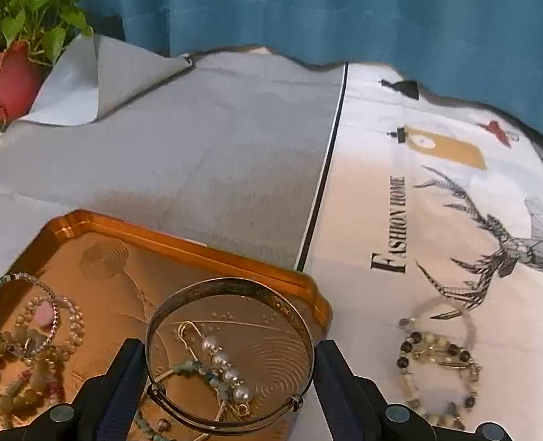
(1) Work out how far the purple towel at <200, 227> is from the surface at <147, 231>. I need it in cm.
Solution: There isn't a purple towel in this view.
